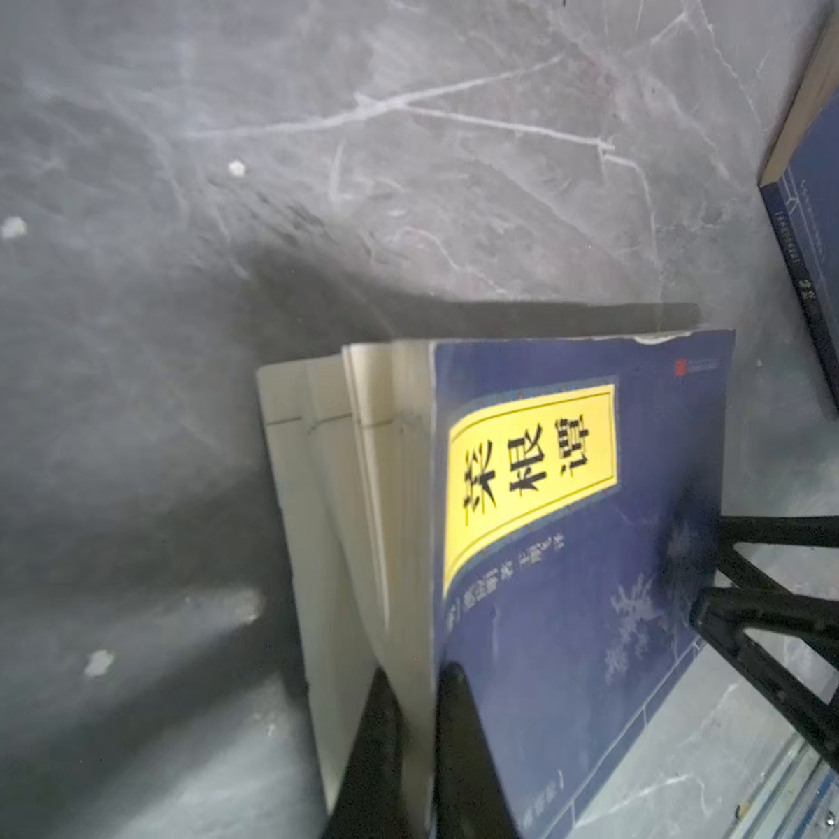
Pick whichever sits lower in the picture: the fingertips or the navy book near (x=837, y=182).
The fingertips are lower in the picture.

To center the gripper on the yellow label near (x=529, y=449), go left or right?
Easy: right.

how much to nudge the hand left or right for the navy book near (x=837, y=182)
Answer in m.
Something like 0.225 meters right.

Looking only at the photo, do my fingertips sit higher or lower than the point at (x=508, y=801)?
The fingertips are higher in the photo.

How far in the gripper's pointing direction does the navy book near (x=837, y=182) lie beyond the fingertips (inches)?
Something like 8.5 inches.

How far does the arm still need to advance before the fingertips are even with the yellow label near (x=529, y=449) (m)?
Approx. 0.039 meters.

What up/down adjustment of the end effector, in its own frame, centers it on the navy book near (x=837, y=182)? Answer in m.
Move 0.083 meters up.

